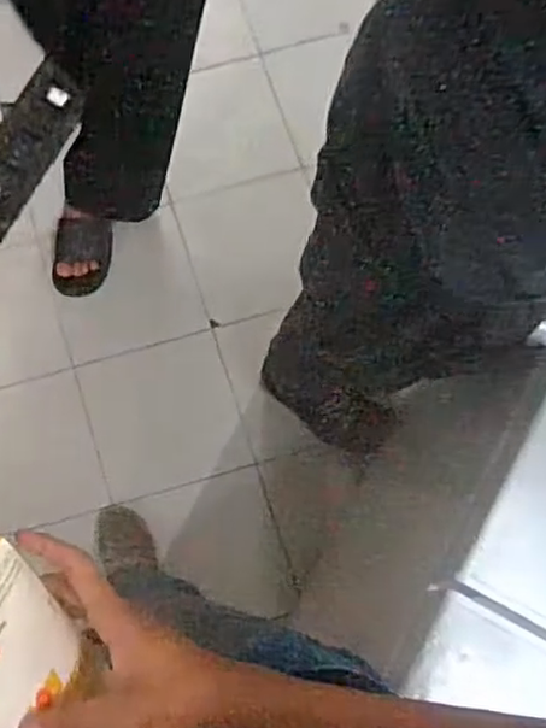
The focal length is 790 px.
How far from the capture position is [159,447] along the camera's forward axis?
1550mm

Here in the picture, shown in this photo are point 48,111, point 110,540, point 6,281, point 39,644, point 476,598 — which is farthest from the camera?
point 48,111

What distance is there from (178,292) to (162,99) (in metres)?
0.376

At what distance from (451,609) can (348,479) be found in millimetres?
683

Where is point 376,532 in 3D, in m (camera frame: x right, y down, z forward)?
(0.173, 0.293, 1.372)

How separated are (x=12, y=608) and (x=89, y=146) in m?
1.232

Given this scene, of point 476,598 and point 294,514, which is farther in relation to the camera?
point 294,514

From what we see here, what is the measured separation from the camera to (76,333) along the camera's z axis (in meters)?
1.633

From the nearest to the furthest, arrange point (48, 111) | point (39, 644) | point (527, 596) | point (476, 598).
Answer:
point (39, 644)
point (476, 598)
point (527, 596)
point (48, 111)

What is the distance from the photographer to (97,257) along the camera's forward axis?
1632 mm

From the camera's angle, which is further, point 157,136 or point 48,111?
point 48,111

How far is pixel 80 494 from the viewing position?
4.891 feet

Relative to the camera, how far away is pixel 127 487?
149.9 centimetres

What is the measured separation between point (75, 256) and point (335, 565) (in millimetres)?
815

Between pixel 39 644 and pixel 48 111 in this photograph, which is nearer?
pixel 39 644

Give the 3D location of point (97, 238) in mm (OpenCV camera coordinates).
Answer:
(-368, -256, 1629)

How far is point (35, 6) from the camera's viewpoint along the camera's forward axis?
1335mm

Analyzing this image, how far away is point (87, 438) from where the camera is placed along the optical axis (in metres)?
1.556

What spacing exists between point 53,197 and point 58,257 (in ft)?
0.394

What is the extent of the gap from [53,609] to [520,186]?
630 mm

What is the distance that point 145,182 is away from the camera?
5.151 ft

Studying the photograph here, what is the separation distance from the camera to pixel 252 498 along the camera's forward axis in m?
1.528

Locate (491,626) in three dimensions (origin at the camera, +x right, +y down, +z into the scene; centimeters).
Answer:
(19.3, 23.8, 72.5)
